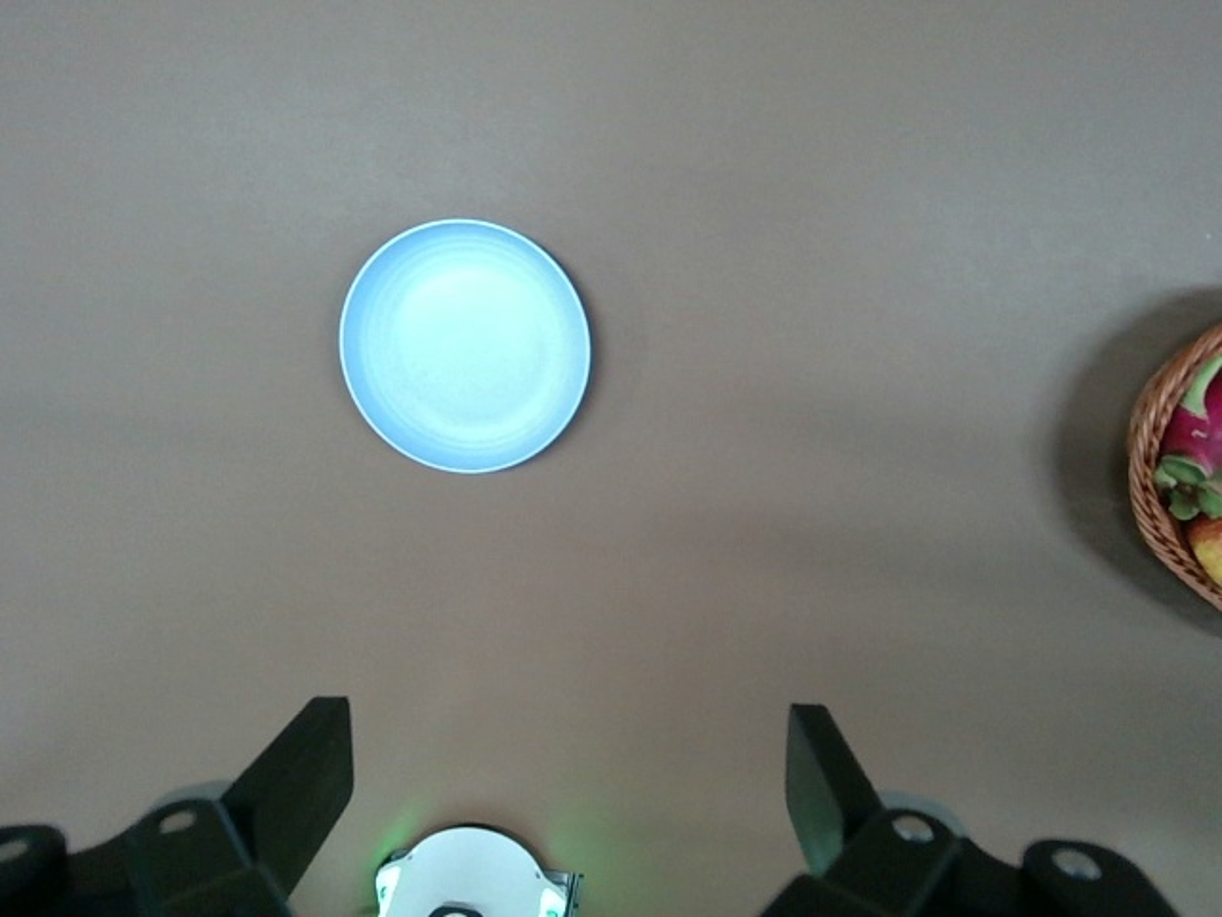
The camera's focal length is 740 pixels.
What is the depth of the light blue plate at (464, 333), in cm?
58.7
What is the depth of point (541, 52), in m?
0.56
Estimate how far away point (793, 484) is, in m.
0.63
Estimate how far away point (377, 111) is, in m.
0.57
